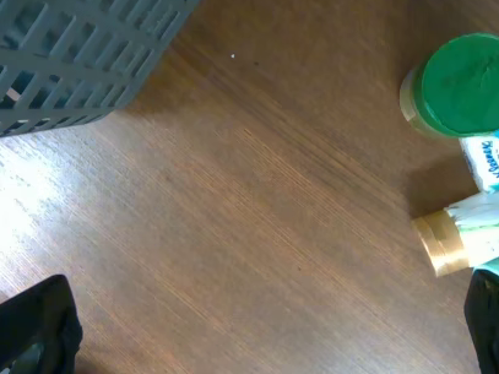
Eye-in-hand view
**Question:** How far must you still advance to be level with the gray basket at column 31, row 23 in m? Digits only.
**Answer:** 0.122

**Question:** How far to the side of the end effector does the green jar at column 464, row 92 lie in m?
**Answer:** right 0.121

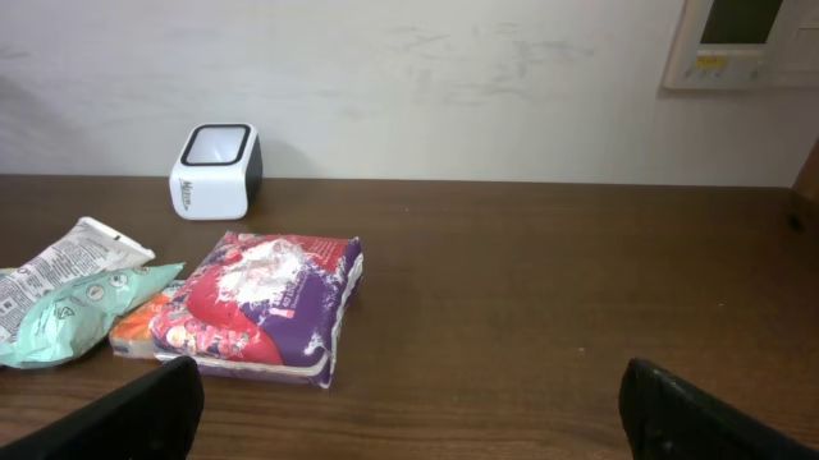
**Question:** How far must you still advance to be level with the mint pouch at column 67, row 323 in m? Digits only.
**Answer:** 0.159

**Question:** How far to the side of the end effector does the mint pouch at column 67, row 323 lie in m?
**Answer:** left 0.237

